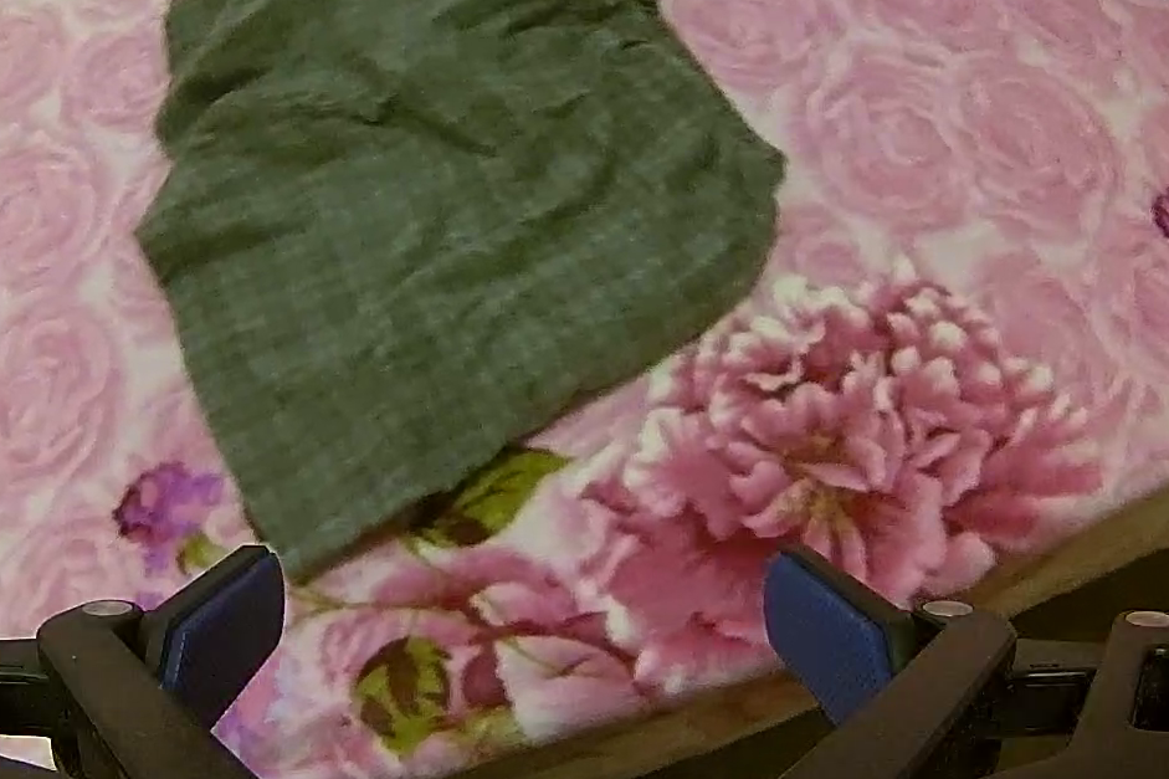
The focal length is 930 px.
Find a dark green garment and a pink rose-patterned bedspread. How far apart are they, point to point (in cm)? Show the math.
Dark green garment: at (459, 186), depth ~ 52.8 cm
Pink rose-patterned bedspread: at (1080, 231), depth ~ 48.0 cm
Difference across the image ~ 37.3 cm
Depth difference = 52.8 - 48.0 = 4.8 cm
Distance = sqrt(difference across the image**2 + depth difference**2) = sqrt(37.3**2 + 4.8**2) = 37.6 cm
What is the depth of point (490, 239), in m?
0.49
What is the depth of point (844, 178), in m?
0.51
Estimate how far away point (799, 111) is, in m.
0.54
